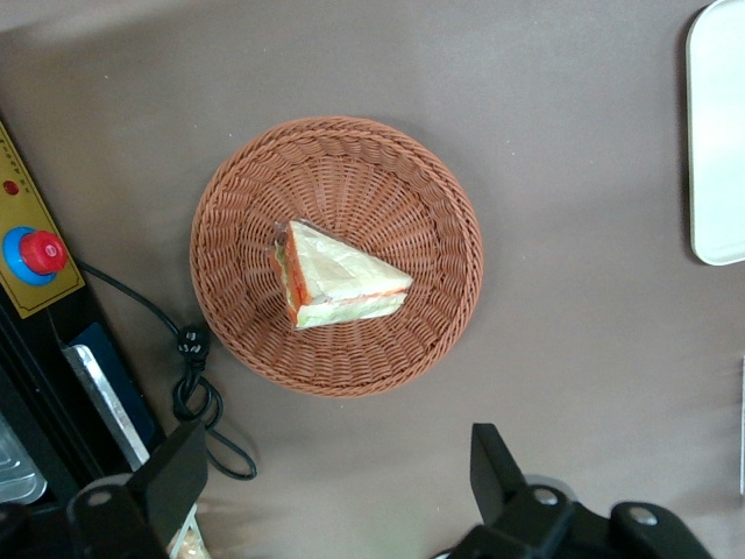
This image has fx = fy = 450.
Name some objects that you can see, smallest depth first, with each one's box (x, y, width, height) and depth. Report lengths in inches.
- wrapped sandwich: [270, 220, 142, 110], 16.1 in
- white tray: [687, 0, 58, 266], 16.9 in
- yellow emergency stop box: [0, 122, 84, 196], 17.5 in
- brown wicker basket: [191, 116, 292, 281], 18.5 in

